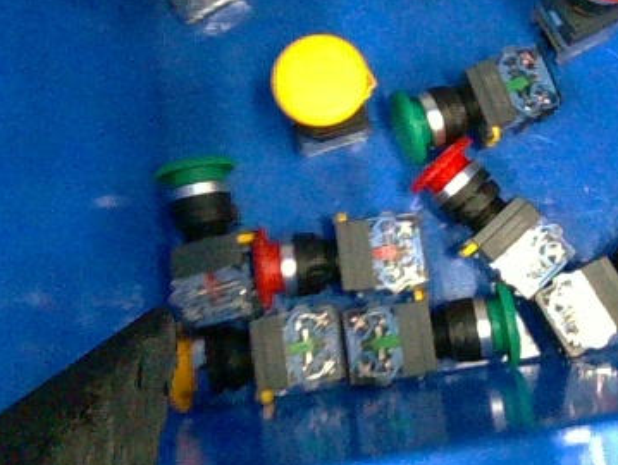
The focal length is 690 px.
1. How far does the camera sit from the surface at <601, 33> in mm?
312 millimeters
2. How far back from the lens is the surface at <252, 195> in mm?
326 millimeters
3. Between the surface at <432, 73> and the surface at <601, 33>, how far is it in mm?
84 millimeters
4. Work out how far the surface at <432, 73> is from the camera's viewpoint. [mm]
329 millimeters
